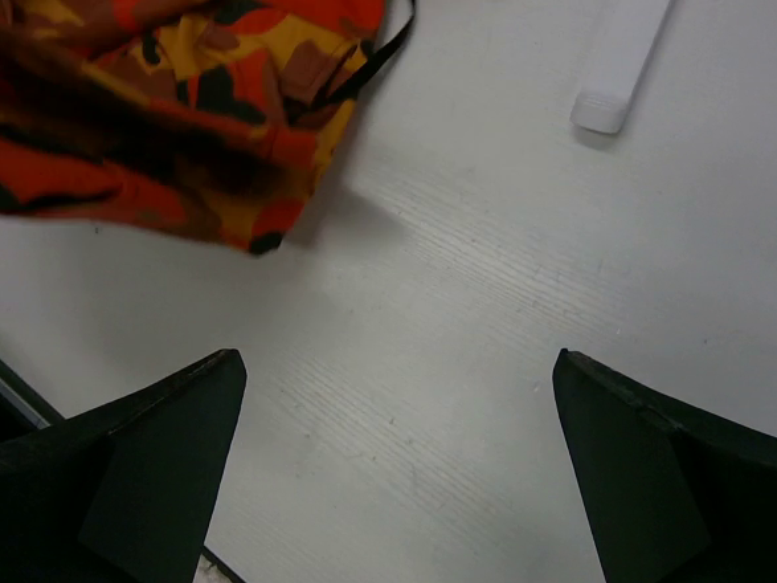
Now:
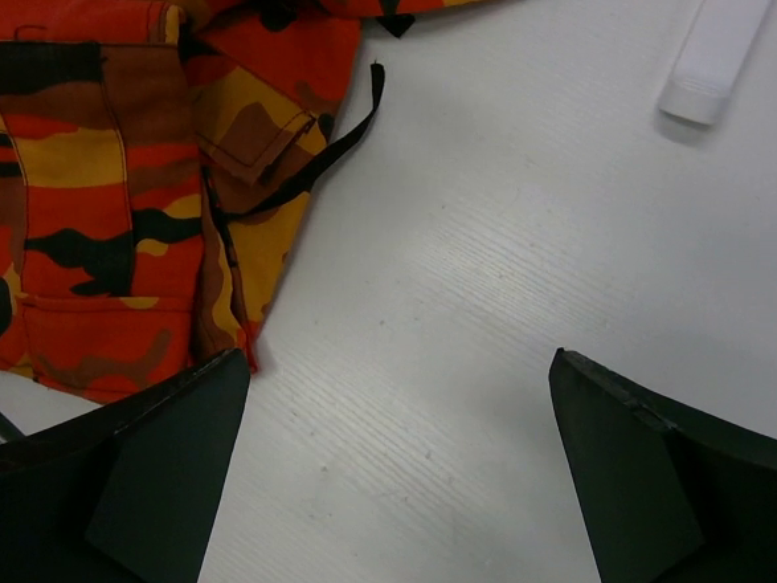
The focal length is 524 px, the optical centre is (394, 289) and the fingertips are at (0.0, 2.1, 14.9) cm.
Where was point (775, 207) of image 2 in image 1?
[672, 200]
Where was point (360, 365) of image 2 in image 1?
[334, 347]
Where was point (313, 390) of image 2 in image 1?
[296, 370]
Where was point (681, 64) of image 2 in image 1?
[586, 84]
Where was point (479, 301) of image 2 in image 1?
[430, 289]
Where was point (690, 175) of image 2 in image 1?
[600, 176]
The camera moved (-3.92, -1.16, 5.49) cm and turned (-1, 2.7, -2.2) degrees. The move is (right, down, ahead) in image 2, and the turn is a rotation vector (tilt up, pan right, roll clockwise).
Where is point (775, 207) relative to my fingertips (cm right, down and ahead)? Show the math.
Same point in image 1: (672, 200)
Lens distortion: small
Corrected for the turn = (672, 200) rotated by (1, -2.7, 2.2) degrees = (645, 203)
Parallax in x = 645 - 775 = -130 px
Pixels from centre = 645 - 394 = 251 px
Depth = (focal length · move right - pixels from centre · move ahead) / parallax = (524 · (-3.92) - 251 · 5.49) / (-130) = (-2054.08 - 1377.99) / (-130) = -3432.07 / (-130) = 26.4 cm
Right of the camera ≈ 19.5 cm
Down from the camera ≈ -4.2 cm
Offset = (right, down, depth) - fingertips = (19.5, -4.2, 26.4) - (0.0, 2.1, 14.9) = (19.5, -6.3, 11.5) cm
If I closed now, would that point be between the fingertips? no
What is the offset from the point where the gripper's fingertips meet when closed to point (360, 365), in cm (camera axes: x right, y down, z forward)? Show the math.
Same point in image 1: (334, 347)
Lens distortion: small
Corrected for the turn = (334, 347) rotated by (1, -2.7, 2.2) degrees = (307, 335)
Parallax in x = 307 - 360 = -53 px
Pixels from centre = 307 - 394 = -87 px
Depth = (focal length · move right - pixels from centre · move ahead) / parallax = (524 · (-3.92) - (-87) · 5.49) / (-53) = (-2054.08 - (-477.63)) / (-53) = -1576.45 / (-53) = 29.7 cm
Right of the camera = (x - centre x) · depth / focal length = (360 - 394) · 29.7 / 524 = -1.9 cm
Down from the camera = (y - centre y) · depth / focal length = (365 - 289) · 29.7 / 524 = 4.3 cm
Offset = (right, down, depth) - fingertips = (-1.9, 4.3, 29.7) - (0.0, 2.1, 14.9) = (-1.9, 2.2, 14.8) cm
If I closed now, would that point be between the fingertips? no
